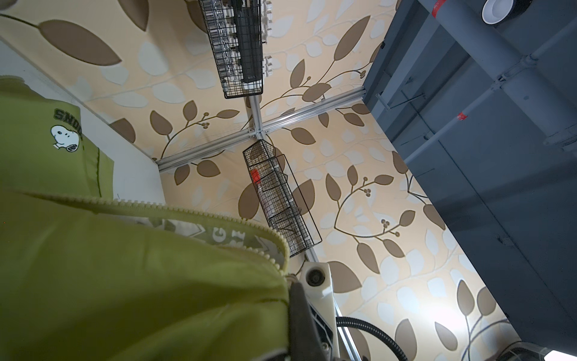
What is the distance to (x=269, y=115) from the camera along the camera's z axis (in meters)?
0.84

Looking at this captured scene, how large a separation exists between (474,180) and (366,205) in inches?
110.64

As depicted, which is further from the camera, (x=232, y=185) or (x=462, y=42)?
(x=462, y=42)

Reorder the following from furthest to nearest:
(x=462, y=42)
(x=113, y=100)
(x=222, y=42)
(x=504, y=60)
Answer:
(x=462, y=42) > (x=504, y=60) > (x=113, y=100) > (x=222, y=42)

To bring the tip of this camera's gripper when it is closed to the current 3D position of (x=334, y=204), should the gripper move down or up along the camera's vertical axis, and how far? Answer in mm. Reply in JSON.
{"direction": "down", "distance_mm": 35}

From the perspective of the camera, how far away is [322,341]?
0.19 meters

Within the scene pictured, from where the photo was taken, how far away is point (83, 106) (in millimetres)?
497

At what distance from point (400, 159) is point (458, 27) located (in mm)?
1381

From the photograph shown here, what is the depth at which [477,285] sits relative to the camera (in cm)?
69.9

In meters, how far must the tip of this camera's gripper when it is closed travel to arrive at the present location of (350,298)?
0.70

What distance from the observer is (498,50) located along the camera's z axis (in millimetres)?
1356

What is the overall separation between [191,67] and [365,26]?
0.58 meters

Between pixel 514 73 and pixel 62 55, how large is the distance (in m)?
2.20

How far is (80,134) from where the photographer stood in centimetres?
28.6

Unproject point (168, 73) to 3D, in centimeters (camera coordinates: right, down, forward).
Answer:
(-31.6, -26.3, 52.9)

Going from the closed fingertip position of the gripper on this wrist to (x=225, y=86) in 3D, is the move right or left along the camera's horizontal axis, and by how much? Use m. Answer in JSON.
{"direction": "left", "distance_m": 0.136}

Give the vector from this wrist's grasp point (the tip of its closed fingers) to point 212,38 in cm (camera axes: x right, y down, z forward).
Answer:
(-12.9, -27.7, 24.7)

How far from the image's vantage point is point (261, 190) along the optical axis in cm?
71.7

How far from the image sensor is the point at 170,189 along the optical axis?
2.615ft

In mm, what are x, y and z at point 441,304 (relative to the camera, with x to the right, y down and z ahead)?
(517, 392, 677)

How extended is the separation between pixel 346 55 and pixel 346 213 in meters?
0.56

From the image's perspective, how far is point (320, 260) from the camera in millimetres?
717

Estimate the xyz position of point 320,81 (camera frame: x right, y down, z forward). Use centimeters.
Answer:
(13.2, -37.5, 81.8)

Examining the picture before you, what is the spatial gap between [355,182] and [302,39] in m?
0.52

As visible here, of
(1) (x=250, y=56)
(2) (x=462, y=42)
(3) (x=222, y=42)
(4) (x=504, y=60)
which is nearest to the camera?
(3) (x=222, y=42)

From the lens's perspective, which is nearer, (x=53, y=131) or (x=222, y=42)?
(x=53, y=131)
